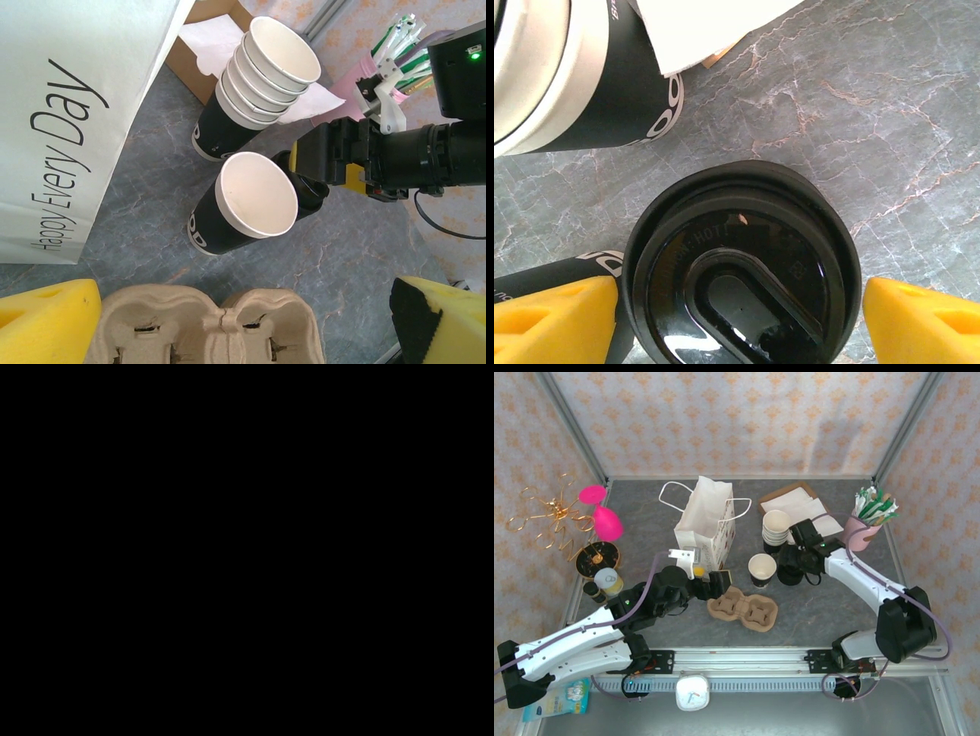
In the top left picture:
> Estimate how far from the lens the cardboard cup carrier at column 205, row 330 is. Report lengths in mm. Roughly is fine.
~245 millimeters
> Okay, how far behind the surface at column 428, row 175 does the lid at column 311, row 192 sit, in mm? Roughly is fine.
~87 millimeters
> Not the pixel distance, the real one: how far is the surface at column 79, row 353 from the lid at column 311, row 192, in mm? Roughly is fine.
~287 millimeters
